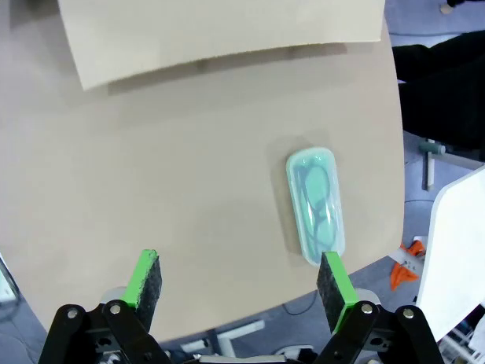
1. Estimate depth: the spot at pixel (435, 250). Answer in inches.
About 19.8 inches from the camera.
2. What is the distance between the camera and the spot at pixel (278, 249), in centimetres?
It's roughly 37.2 centimetres from the lens.
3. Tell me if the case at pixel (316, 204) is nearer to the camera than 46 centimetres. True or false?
True
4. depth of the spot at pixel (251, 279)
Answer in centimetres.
That's 37.4 centimetres.
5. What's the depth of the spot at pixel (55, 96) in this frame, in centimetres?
Close to 25.2 centimetres.
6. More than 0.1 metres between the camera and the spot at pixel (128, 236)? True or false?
True
